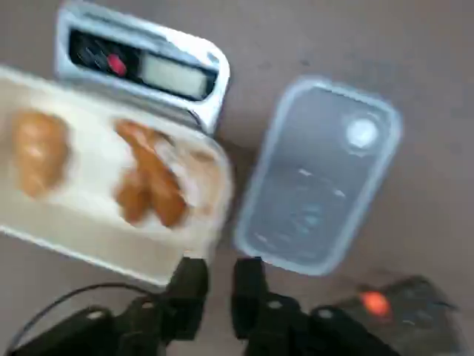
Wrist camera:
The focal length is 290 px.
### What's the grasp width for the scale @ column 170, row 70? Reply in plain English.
To grasp the scale @ column 170, row 70, the gripper must open about 6.7 cm.

